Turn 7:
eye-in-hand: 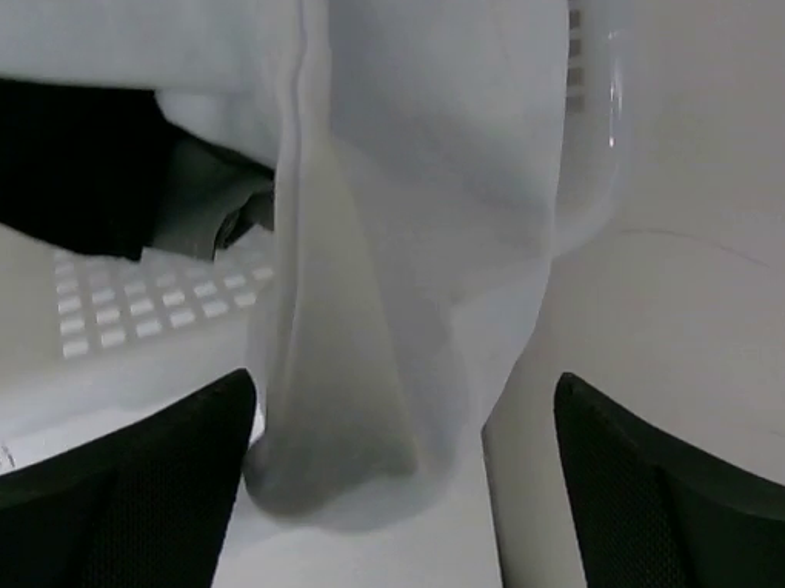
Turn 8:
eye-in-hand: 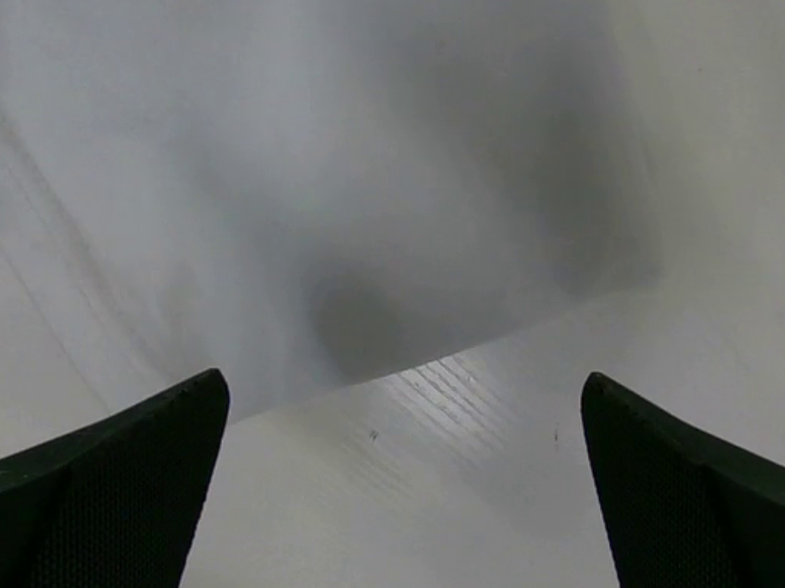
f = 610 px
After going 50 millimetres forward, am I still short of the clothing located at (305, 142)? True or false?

True.

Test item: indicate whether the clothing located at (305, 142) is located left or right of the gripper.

Left.

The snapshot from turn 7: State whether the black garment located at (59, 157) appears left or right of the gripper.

Left.

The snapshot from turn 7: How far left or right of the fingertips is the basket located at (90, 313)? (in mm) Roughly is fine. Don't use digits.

Left: one hundred millimetres.

